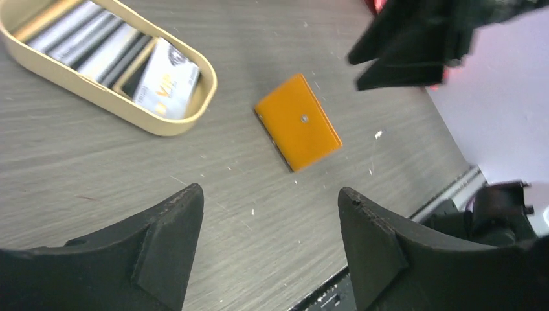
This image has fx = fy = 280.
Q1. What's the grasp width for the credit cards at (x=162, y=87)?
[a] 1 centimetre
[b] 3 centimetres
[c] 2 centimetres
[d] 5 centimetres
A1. d

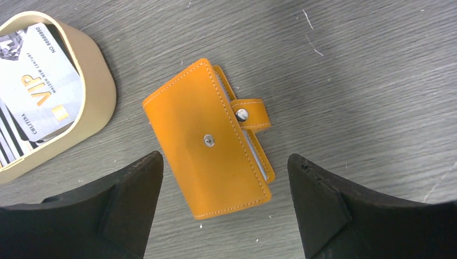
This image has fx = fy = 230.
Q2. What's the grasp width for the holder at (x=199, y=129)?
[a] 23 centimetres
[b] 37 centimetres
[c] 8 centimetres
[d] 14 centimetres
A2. c

